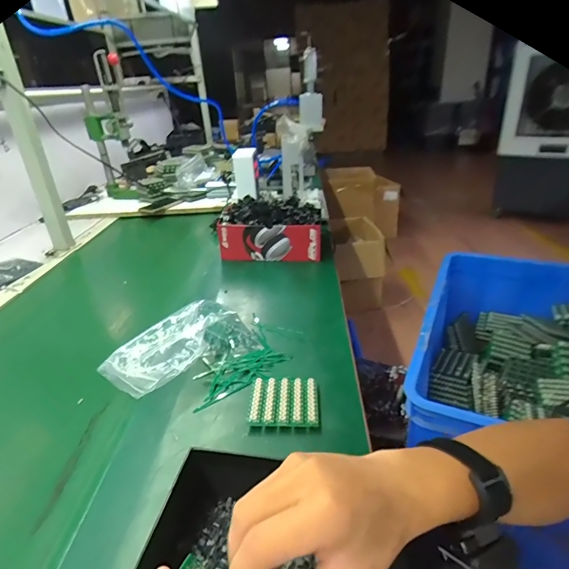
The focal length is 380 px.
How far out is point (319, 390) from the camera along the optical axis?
519mm

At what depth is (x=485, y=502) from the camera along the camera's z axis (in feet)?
0.848

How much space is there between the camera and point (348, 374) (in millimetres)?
561

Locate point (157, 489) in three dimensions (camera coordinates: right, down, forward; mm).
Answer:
(-134, 217, 407)

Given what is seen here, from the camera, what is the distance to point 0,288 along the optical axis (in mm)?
869

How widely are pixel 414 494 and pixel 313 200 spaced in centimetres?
107.5

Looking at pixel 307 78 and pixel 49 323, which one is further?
pixel 307 78

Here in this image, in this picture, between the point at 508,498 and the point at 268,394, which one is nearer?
the point at 508,498

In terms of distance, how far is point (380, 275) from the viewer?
6.564ft

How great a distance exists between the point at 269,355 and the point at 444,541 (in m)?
0.354

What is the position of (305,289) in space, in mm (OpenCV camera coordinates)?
(45, 10, 805)

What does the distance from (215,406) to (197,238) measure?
0.955 metres

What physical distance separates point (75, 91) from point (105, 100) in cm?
12.8

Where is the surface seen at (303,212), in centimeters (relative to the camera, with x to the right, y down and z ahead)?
(4.4, -17.2, 91.9)

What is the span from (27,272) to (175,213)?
49.4 cm

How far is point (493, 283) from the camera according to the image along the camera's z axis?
1067 mm

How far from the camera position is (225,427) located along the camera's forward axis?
1.590 ft

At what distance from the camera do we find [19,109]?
894mm

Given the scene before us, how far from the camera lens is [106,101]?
1368 millimetres

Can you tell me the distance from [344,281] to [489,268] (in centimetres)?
105.8

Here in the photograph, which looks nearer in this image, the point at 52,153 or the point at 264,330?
the point at 264,330

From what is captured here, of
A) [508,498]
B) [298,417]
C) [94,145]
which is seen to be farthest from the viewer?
[94,145]

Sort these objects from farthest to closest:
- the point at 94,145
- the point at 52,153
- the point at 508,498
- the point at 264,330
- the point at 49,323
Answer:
the point at 52,153
the point at 94,145
the point at 49,323
the point at 264,330
the point at 508,498
